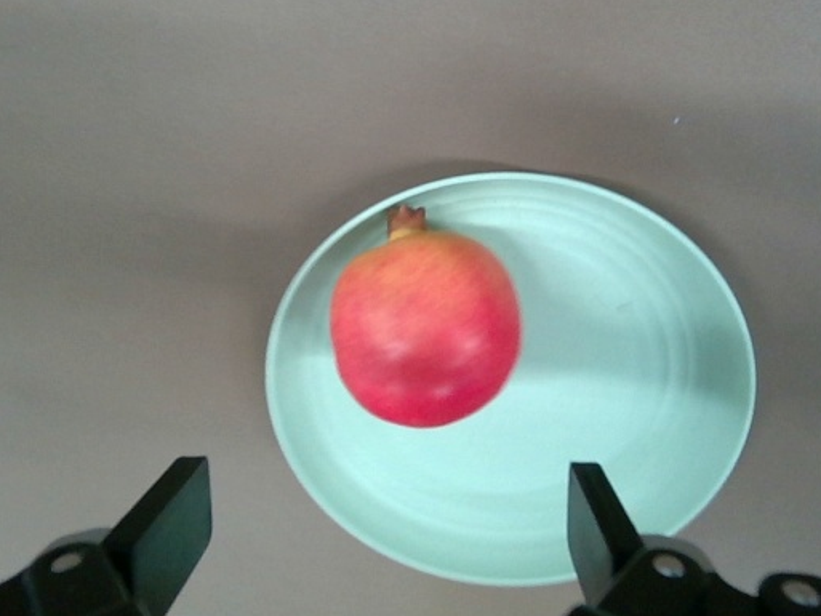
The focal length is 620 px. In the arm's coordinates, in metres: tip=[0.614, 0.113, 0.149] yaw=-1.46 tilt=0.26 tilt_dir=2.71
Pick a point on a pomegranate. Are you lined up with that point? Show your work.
Pomegranate: pixel (426, 317)
Going straight down, the gripper lands at: (432, 342)
Gap right in the image: about -0.002 m
Gap up in the image: about 0.008 m
Image right, in the arm's axes = (cos(yaw), sin(yaw)) = (cos(-1.46), sin(-1.46)) = (0.111, -0.994)
Image up, in the arm's axes = (-sin(yaw), cos(yaw)) = (0.994, 0.111)
Move = gap right * image right + gap up * image up = -0.002 * (0.111, -0.994) + 0.008 * (0.994, 0.111) = (0.008, 0.003) m
Goal = tip + move = (0.614, 0.113) + (0.008, 0.003) = (0.622, 0.116) m
Length of the move = sqrt(0.008^2 + 0.003^2) = 0.009 m
Lined up (within 0.02 m)? 0.009 < 0.02, so yes
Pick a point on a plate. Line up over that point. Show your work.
Plate: pixel (632, 381)
Going straight down, the gripper lands at: (432, 342)
Gap right in the image: about 0.091 m
Gap up in the image: about -0.053 m
Image right, in the arm's axes = (cos(yaw), sin(yaw)) = (cos(-1.46), sin(-1.46)) = (0.111, -0.994)
Image up, in the arm's axes = (-sin(yaw), cos(yaw)) = (0.994, 0.111)
Move = gap right * image right + gap up * image up = 0.091 * (0.111, -0.994) + (-0.053) * (0.994, 0.111) = (-0.043, -0.096) m
Goal = tip + move = (0.614, 0.113) + (-0.043, -0.096) = (0.571, 0.017) m
Length of the move = sqrt((-0.043)^2 + (-0.096)^2) = 0.105 m
Lined up to begin with (within 0.02 m)? 0.105 >= 0.02, so no
